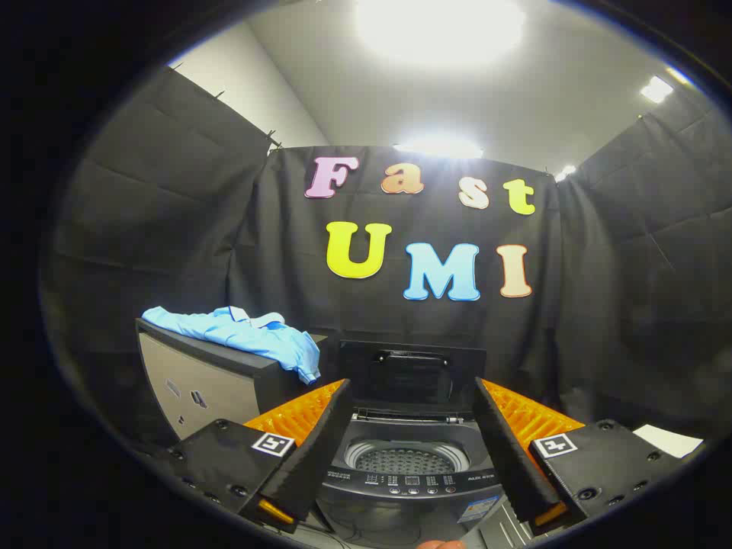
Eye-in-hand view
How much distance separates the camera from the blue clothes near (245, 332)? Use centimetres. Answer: About 42.1 cm.
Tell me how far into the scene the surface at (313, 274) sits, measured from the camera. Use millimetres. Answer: Close to 1205 mm.
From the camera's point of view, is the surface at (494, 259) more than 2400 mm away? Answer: No
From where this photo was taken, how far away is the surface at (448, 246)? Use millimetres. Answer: It's 1144 mm away.
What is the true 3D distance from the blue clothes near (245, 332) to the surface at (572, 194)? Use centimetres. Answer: ~160.5 cm
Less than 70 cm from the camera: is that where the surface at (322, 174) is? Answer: No
